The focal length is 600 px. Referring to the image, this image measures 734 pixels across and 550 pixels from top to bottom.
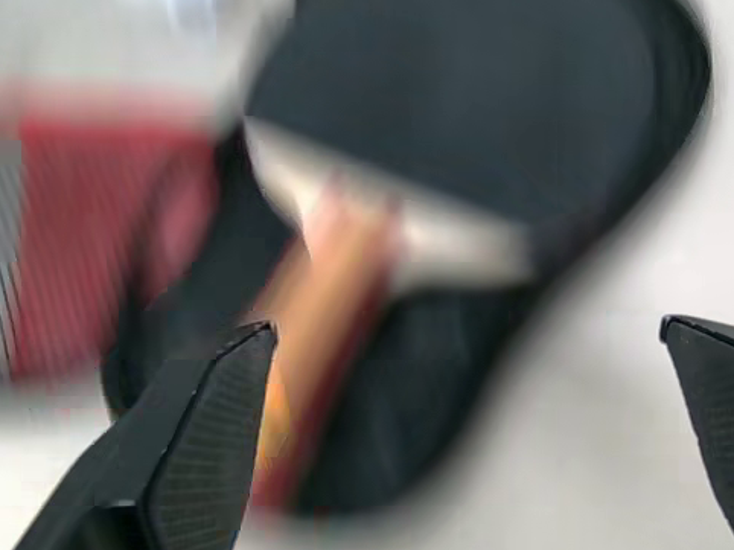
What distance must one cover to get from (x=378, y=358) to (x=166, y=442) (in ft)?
0.431

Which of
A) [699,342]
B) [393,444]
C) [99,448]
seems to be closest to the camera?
[99,448]

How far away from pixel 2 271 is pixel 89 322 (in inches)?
1.85

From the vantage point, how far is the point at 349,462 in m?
0.180

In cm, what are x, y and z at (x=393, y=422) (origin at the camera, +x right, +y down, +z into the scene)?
(0.8, 4.6, 18.5)

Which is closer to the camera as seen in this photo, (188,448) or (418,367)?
(188,448)

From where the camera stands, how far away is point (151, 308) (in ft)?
0.715

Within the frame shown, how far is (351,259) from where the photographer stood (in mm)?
199

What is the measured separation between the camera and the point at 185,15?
0.298m

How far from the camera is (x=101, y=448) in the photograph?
0.219 feet

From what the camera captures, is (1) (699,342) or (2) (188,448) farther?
(1) (699,342)

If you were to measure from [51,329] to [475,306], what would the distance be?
15.2 cm

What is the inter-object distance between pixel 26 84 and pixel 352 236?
7.77 inches

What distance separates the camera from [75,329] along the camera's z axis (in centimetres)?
22.0

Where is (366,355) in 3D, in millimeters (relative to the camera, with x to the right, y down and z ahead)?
(0, 26, 196)

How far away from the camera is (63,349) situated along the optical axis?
0.218 metres

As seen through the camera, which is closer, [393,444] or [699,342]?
[699,342]

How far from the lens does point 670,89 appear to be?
229mm

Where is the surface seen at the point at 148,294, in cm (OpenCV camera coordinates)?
(-7.8, 0.7, 22.1)

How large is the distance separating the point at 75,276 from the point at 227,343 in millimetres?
167

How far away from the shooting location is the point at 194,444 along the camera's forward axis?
0.070 m

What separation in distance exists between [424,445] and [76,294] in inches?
5.49

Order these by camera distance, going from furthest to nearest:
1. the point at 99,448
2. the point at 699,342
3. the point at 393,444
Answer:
the point at 393,444 > the point at 699,342 > the point at 99,448
